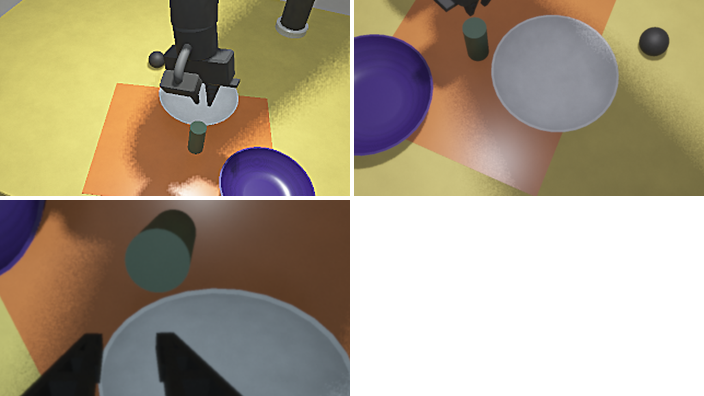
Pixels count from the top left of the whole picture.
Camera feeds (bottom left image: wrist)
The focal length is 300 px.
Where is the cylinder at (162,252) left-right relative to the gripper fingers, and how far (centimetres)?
From here, 1.6 centimetres to the right.
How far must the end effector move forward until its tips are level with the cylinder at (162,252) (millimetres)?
About 54 millimetres, forward only.
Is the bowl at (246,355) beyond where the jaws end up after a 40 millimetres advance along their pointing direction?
yes
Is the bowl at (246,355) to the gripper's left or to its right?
Going by the photo, right.
